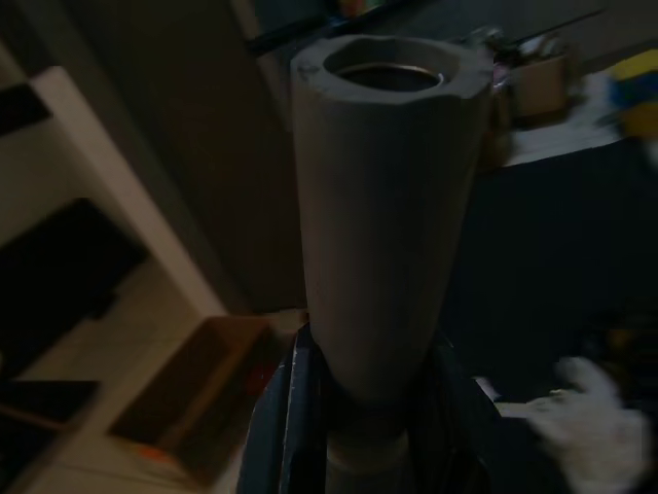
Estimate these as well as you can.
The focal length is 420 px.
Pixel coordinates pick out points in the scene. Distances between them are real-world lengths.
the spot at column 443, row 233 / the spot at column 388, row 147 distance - 1.6 centimeters
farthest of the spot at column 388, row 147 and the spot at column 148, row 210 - the spot at column 148, row 210
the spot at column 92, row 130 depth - 104.8 centimeters
